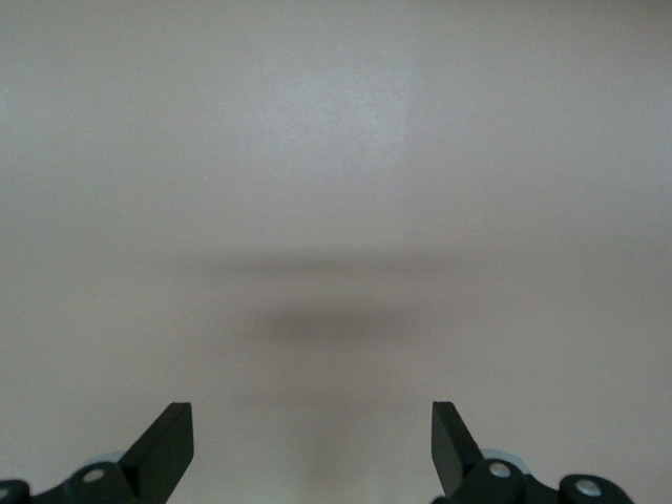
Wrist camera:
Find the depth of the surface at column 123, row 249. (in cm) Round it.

57 cm.

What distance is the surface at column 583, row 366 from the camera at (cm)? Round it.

60 cm.

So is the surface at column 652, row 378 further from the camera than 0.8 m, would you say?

No.

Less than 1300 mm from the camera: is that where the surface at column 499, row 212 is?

Yes.

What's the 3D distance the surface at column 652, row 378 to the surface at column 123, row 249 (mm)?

802 mm.

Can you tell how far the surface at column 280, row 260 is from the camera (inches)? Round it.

23 in.

